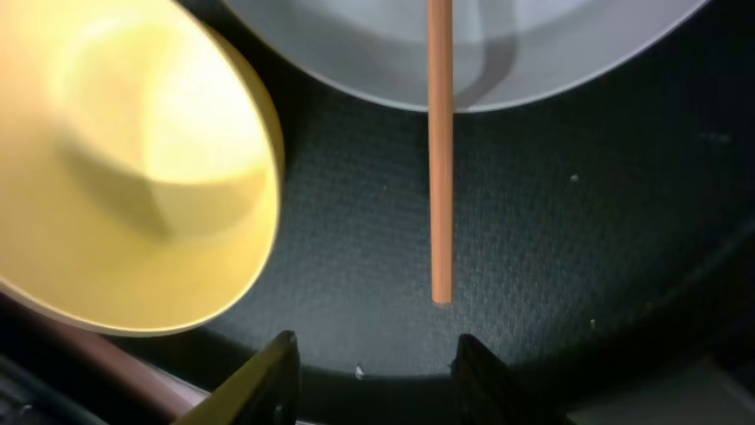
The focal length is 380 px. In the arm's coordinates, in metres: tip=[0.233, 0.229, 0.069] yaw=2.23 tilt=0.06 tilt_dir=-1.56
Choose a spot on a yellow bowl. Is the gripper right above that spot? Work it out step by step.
Yellow bowl: at (143, 139)
Spot straight below the gripper: (383, 221)
Offset right in the picture ≈ -0.098 m
Offset up in the picture ≈ 0.035 m
Picture right, in the arm's axes = (cos(yaw), sin(yaw)) = (cos(2.23), sin(2.23)) = (-0.612, 0.790)
Picture up, in the arm's axes = (-sin(yaw), cos(yaw)) = (-0.790, -0.612)
Move = offset right * picture right + offset up * picture up = -0.098 * (-0.612, 0.790) + 0.035 * (-0.790, -0.612) = (0.032, -0.099) m
Target = tip + move = (0.233, 0.229) + (0.032, -0.099) = (0.265, 0.130) m
Distance to move = sqrt(0.032^2 + (-0.099)^2) = 0.104 m
Lined up (within 0.02 m)? 0.104 >= 0.02, so no
